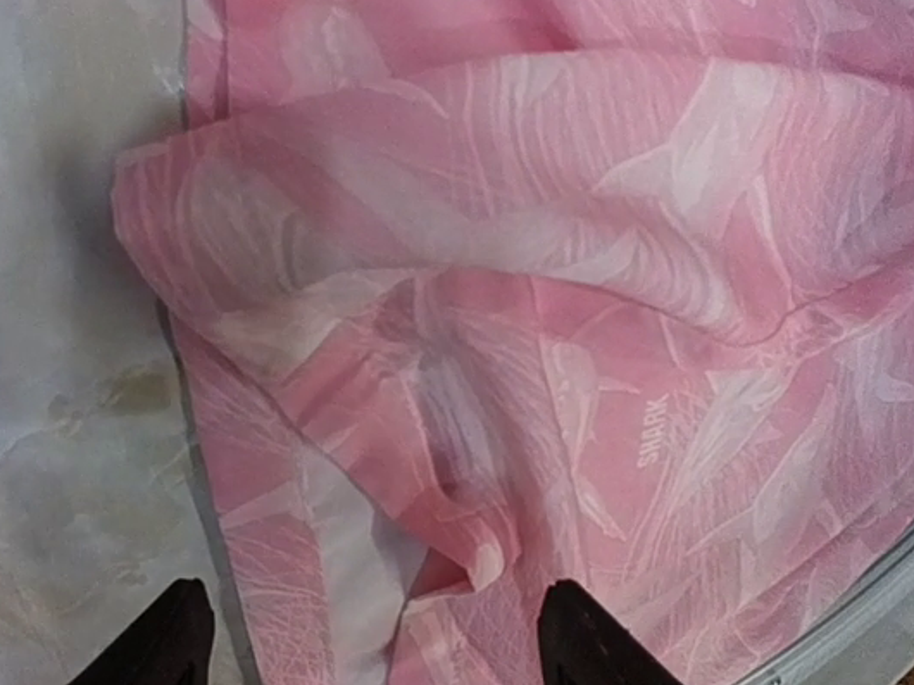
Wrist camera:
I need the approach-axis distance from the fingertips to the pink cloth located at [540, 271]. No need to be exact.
Roughly 3 centimetres ahead of the tips.
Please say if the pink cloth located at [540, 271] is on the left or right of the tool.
Confirmed: right.
